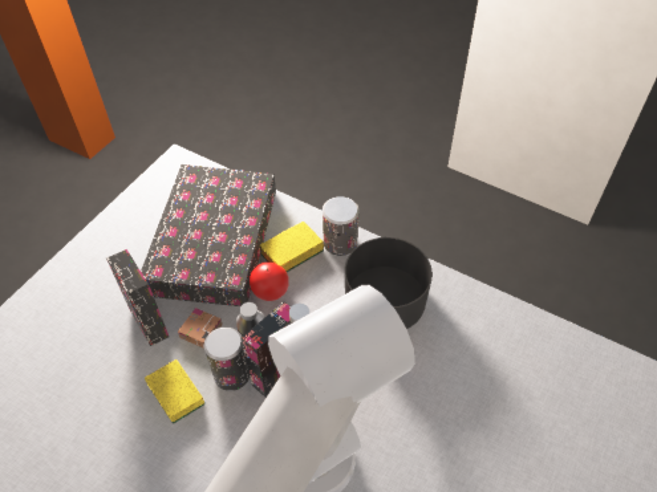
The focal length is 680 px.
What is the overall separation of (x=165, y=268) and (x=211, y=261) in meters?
0.088

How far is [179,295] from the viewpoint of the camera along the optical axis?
1.357 m

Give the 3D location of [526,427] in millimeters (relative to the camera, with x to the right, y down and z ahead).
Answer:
(359, 331, 1188)

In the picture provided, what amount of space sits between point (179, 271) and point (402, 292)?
1.446ft

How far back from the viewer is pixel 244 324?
121.8 centimetres

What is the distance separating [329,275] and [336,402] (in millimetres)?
745

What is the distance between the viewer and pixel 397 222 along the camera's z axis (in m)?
2.687

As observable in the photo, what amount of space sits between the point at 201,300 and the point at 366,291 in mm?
708

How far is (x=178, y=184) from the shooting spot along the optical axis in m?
1.486

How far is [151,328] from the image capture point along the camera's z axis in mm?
1271

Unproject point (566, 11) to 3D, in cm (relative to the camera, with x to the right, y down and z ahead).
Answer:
(75.0, -74.2, 212.5)

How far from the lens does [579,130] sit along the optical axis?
2392 millimetres

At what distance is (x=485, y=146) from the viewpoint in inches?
105.65

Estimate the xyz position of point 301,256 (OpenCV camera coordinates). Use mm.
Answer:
(-54, 23, 1407)

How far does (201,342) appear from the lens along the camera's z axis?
1288mm

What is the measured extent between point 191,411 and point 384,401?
1.130ft

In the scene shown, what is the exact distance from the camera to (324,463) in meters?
1.037
